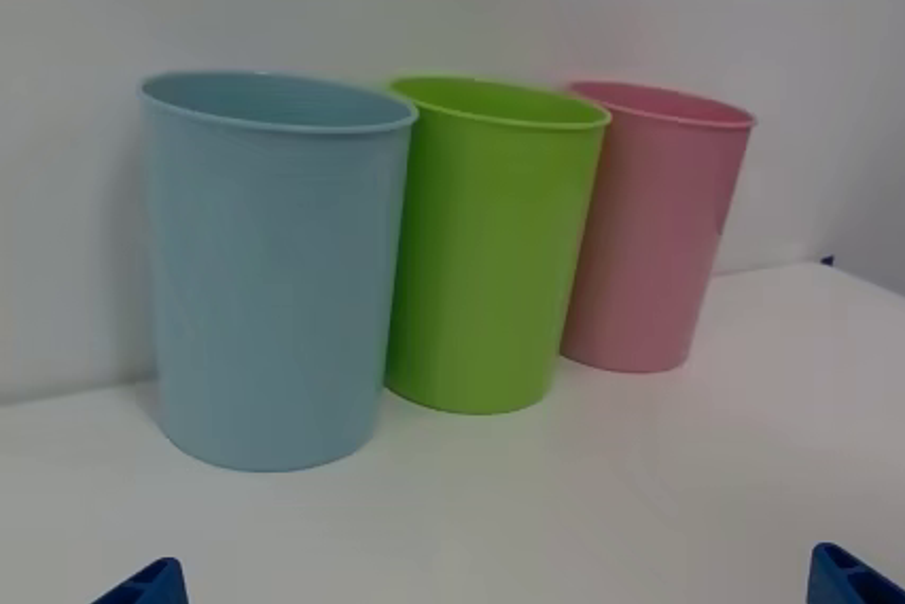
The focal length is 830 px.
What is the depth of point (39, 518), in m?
0.469
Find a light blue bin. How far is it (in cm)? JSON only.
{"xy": [274, 236], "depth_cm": 46.8}
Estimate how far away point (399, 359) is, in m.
0.636
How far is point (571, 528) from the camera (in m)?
0.527
